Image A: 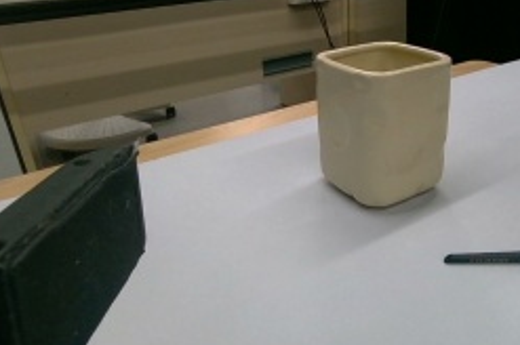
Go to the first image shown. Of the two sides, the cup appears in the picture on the right.
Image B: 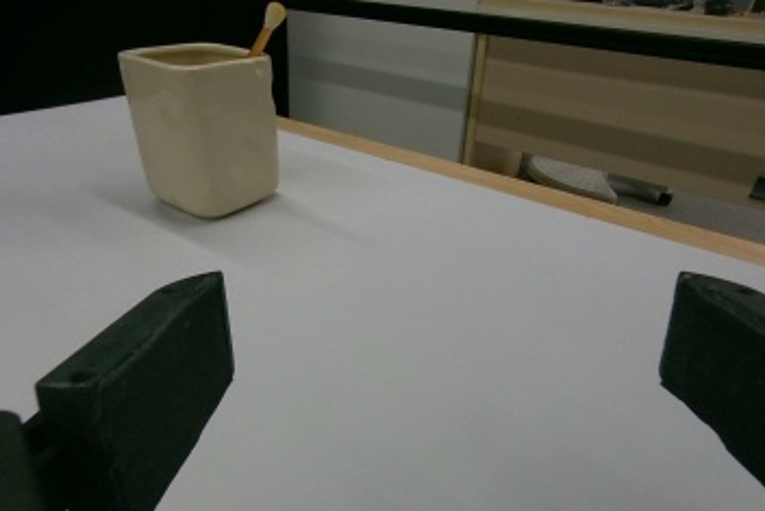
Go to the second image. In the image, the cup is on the left.
